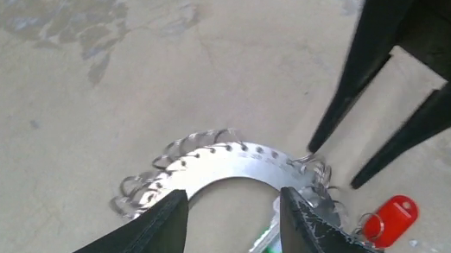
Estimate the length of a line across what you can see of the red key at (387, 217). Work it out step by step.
True size ≈ 2.2 cm
Endpoints: (378, 208), (402, 232)
Size in pixels = √((402 − 378)² + (232 − 208)²) = 34 px
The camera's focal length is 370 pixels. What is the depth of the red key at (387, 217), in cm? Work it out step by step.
Distance from the camera = focal length × true size ÷ size in pixels = 370 × 2.2 ÷ 34 = 23.9 cm
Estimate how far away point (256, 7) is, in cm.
35.3
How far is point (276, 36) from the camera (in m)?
0.337
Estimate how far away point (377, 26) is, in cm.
15.5
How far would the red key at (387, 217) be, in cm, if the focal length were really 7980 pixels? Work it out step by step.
Distance from the camera = focal length × true size ÷ size in pixels = 7980 × 2.2 ÷ 34 = 516.4 cm
